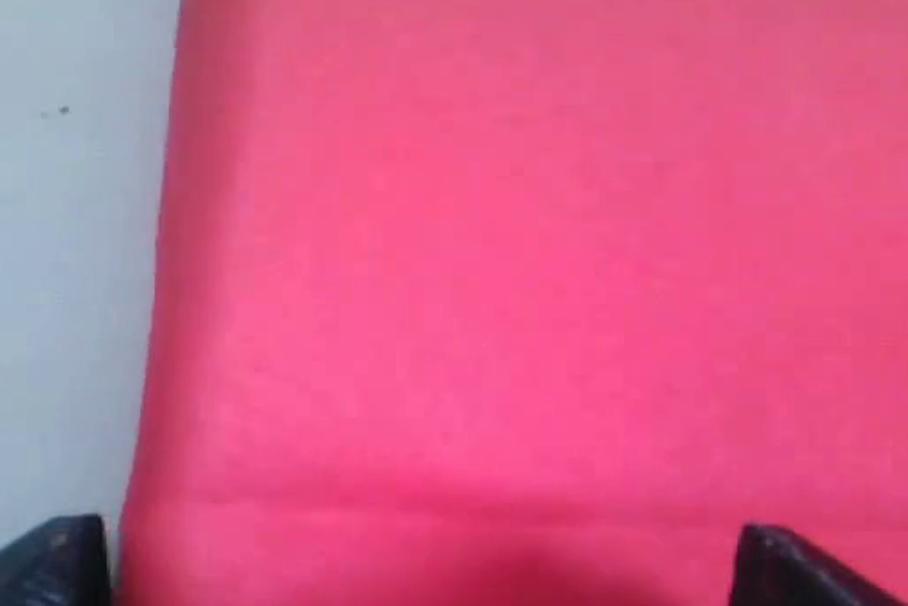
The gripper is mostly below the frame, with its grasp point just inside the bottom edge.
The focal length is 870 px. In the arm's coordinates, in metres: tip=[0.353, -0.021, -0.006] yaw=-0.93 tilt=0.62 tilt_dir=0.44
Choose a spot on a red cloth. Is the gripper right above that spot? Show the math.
Red cloth: at (567, 230)
Spot straight below the gripper: (433, 583)
Offset right in the picture ~ 0.023 m
Offset up in the picture ~ 0.055 m
Picture right, in the arm's axes = (cos(yaw), sin(yaw)) = (cos(-0.93), sin(-0.93)) = (0.598, -0.802)
Picture up, in the arm's axes = (-sin(yaw), cos(yaw)) = (0.802, 0.598)
Move = offset right * picture right + offset up * picture up = 0.023 * (0.598, -0.802) + 0.055 * (0.802, 0.598) = (0.058, 0.014) m
Goal = tip + move = (0.353, -0.021) + (0.058, 0.014) = (0.411, -0.007) m
Distance to move = sqrt(0.058**2 + 0.014**2) = 0.060 m
Lined up (within 0.02 m)? 0.060 >= 0.02, so no
